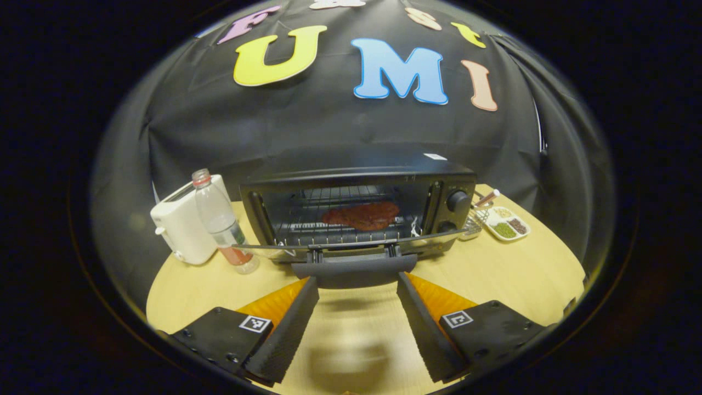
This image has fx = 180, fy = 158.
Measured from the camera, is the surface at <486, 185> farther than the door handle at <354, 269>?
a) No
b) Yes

b)

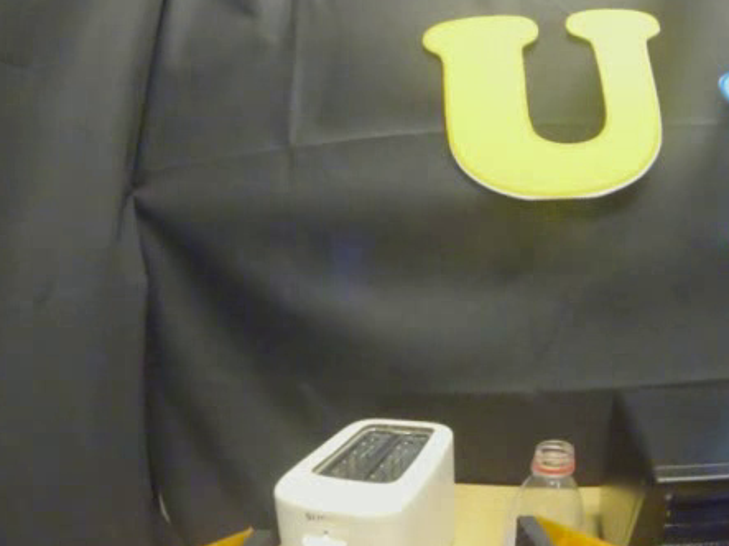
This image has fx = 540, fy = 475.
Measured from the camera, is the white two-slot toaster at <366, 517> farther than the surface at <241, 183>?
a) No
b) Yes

a)

